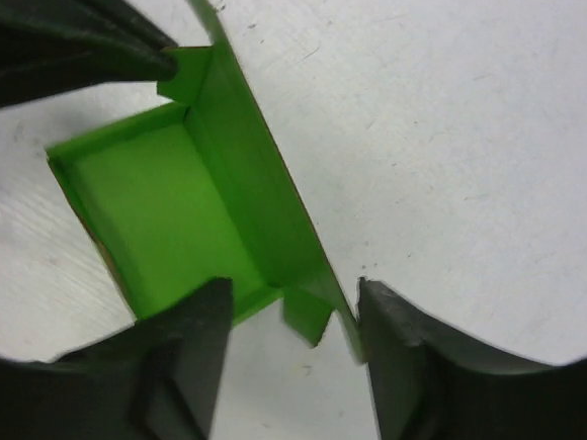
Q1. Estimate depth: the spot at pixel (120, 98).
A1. Around 0.256 meters.

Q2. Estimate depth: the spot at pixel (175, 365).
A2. Around 0.081 meters.

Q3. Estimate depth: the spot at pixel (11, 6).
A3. Around 0.100 meters.

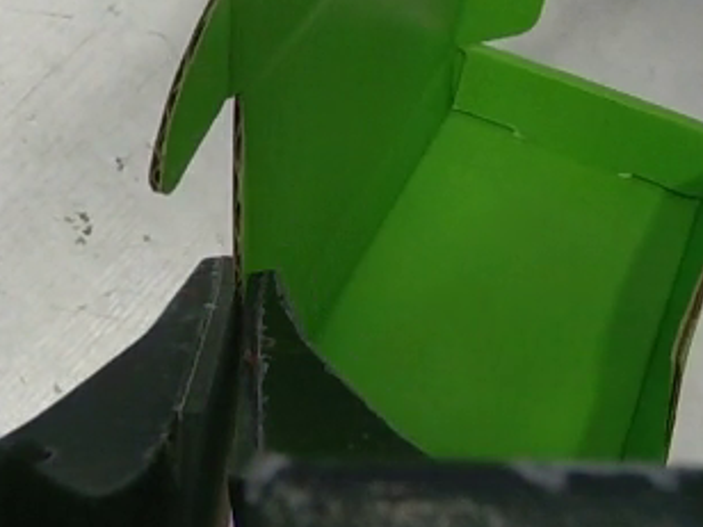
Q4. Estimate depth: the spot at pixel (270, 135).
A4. Around 0.138 meters.

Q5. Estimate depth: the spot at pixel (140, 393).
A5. Around 0.089 meters.

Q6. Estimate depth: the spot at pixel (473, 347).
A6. Around 0.218 meters.

